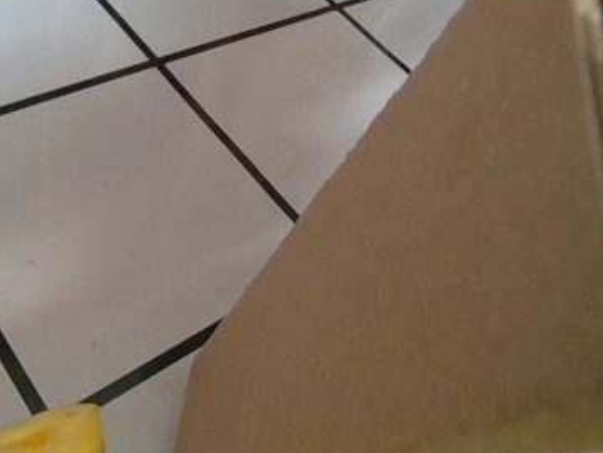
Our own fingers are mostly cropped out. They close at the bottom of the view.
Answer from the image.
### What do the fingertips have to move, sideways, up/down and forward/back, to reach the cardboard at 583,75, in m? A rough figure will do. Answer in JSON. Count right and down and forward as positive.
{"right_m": 0.02, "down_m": -0.06, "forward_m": -0.03}

